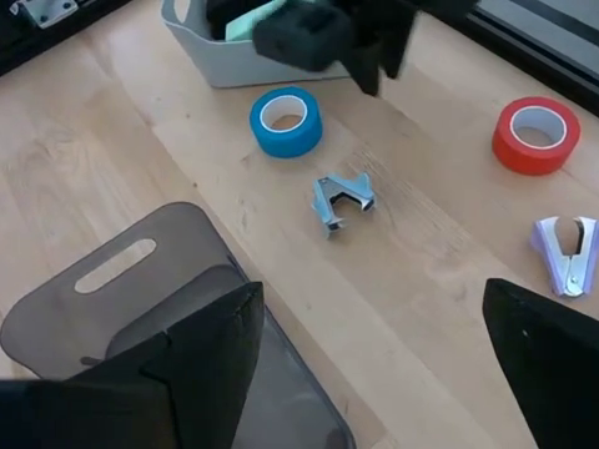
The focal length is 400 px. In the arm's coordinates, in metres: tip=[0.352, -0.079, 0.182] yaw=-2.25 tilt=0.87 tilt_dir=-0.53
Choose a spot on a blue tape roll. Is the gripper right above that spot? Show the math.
Blue tape roll: pixel (288, 100)
Where the gripper would land: (396, 387)
Error right in the image ≈ -0.078 m
Error up in the image ≈ 0.240 m
Image right, in the arm's axes = (cos(yaw), sin(yaw)) = (cos(-2.25), sin(-2.25)) = (-0.628, -0.778)
Image up, in the arm's axes = (-sin(yaw), cos(yaw)) = (0.778, -0.628)
Move = error right × image right + error up × image up = -0.078 × (-0.628, -0.778) + 0.240 × (0.778, -0.628) = (0.236, -0.090) m
Goal = tip + move = (0.352, -0.079) + (0.236, -0.090) = (0.588, -0.169) m
Distance to move = √(0.236² + (-0.090)²) = 0.253 m
Lined up (within 0.02 m)? 0.253 ≥ 0.02, so no
